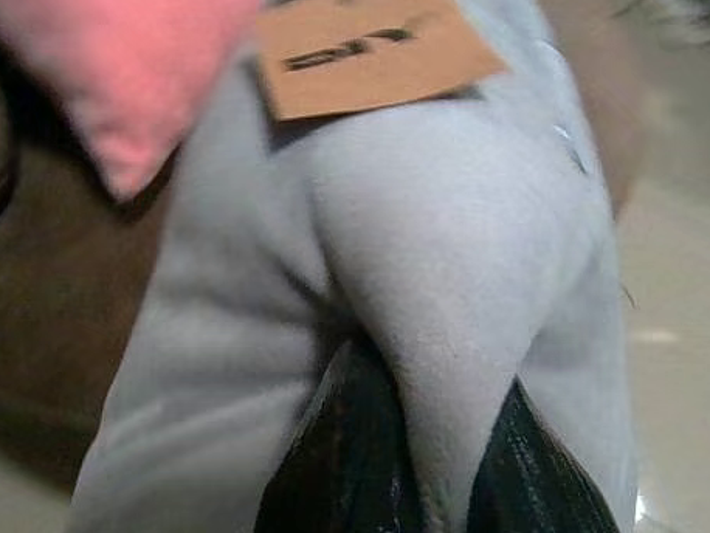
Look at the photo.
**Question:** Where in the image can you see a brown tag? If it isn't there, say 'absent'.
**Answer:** (x=380, y=36)

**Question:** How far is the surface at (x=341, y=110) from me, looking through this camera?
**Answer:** 0.12 meters

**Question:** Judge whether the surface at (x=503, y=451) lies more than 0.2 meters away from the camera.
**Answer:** no

